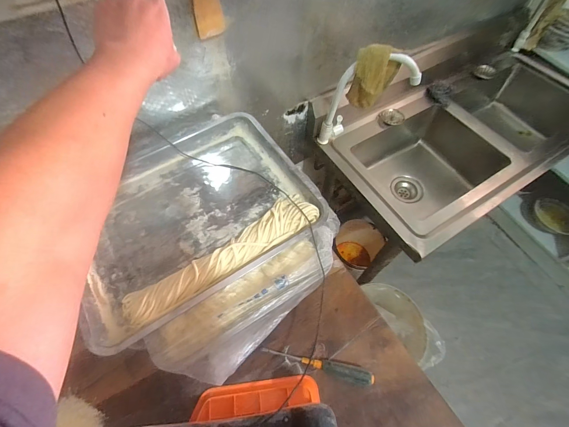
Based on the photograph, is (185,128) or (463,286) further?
(463,286)

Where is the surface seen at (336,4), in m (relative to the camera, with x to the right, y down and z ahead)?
(0.115, -0.460, 0.619)

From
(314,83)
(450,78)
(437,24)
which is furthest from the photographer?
(450,78)

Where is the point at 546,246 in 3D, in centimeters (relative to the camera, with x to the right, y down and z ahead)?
(136.5, 17.3, 146.4)

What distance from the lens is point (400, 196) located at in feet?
3.490

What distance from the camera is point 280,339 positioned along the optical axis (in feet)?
1.689

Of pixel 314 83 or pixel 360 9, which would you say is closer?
pixel 360 9

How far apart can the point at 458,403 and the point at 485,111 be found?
50.59 inches

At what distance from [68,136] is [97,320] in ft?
1.168

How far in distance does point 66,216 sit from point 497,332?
1.625m

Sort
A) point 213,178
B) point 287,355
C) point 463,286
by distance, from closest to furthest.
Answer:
point 287,355 → point 213,178 → point 463,286

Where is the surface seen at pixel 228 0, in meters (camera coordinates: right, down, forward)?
(-0.098, -0.368, 0.487)

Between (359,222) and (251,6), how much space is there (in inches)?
41.63

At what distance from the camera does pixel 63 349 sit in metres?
0.168

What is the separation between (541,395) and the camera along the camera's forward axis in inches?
42.75

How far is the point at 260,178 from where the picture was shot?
591 millimetres

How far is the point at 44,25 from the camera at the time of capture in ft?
1.268

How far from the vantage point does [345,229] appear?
4.672 ft

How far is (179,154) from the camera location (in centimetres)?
60.5

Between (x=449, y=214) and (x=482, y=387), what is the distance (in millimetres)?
903

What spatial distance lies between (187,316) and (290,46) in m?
0.608

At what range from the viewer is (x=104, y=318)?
451 mm

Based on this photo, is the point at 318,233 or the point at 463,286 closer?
the point at 318,233
